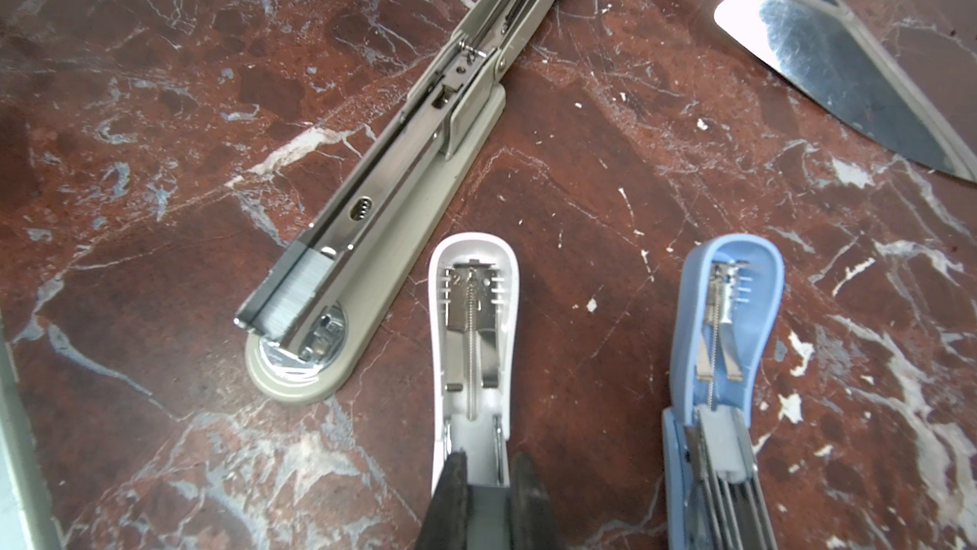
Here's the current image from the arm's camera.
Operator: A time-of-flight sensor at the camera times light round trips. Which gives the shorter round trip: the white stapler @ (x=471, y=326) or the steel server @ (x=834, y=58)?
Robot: the white stapler
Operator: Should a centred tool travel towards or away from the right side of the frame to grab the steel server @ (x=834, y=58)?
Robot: towards
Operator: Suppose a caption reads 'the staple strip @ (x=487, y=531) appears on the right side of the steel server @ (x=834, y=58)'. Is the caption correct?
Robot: no
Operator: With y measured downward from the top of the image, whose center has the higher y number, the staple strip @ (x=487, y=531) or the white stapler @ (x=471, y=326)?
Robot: the staple strip
